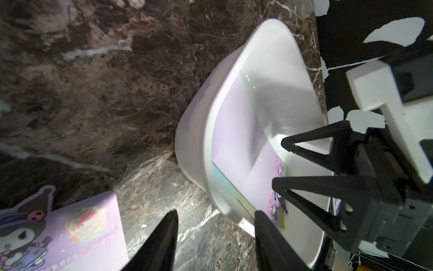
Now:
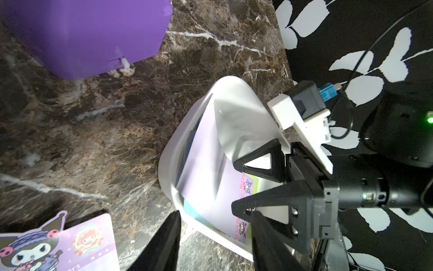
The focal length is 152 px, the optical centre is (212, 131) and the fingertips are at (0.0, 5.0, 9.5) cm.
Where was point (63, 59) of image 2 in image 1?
out of view
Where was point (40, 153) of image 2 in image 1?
[9, 102]
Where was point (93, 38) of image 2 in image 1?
out of view
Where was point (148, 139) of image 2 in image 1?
[163, 100]
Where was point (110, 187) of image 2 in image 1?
[114, 157]
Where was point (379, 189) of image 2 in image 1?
out of view
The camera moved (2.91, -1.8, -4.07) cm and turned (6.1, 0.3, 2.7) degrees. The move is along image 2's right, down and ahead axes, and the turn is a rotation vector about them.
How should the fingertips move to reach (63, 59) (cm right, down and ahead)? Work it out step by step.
Match in image 1: out of view, so can't triangulate
Estimated depth ≈ 11.3 cm
Right of the camera ≈ -11.2 cm
Down from the camera ≈ -5.0 cm
Offset = (right, down, depth) - fingertips = (-11.2, -5.0, 11.3) - (0.0, 5.0, 9.5) = (-11.2, -10.0, 1.8) cm
Would the fingertips close on that exact spot? no
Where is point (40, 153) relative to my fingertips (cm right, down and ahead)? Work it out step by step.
Match in image 1: (9, 102)
Lens distortion: small
Corrected for the turn = (9, 102) rotated by (-6.1, -0.3, -2.7) degrees = (8, 128)
Shift in x = 8 - 40 = -32 px
Pixels from centre = 8 - 212 = -204 px
Depth = (focal length × move right - pixels from centre × move ahead) / shift = (152 × 2.91 - (-204) × (-4.07)) / (-32) = (442.32 - 830.28) / (-32) = -387.96 / (-32) = 12.1 cm
Right of the camera = (x - centre x) × depth / focal length = (40 - 212) × 12.1 / 152 = -13.7 cm
Down from the camera = (y - centre y) × depth / focal length = (153 - 131) × 12.1 / 152 = 1.8 cm
Offset = (right, down, depth) - fingertips = (-13.7, 1.8, 12.1) - (0.0, 5.0, 9.5) = (-13.7, -3.2, 2.6) cm
Would the fingertips close on that exact spot? no
